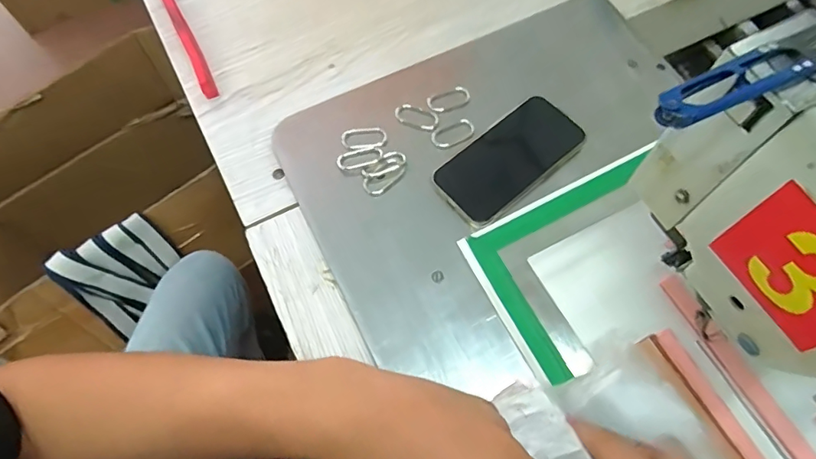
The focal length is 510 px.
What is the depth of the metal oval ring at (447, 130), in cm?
49.8
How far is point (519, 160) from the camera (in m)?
0.470
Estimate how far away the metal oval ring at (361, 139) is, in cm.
49.7
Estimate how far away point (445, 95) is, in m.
0.515
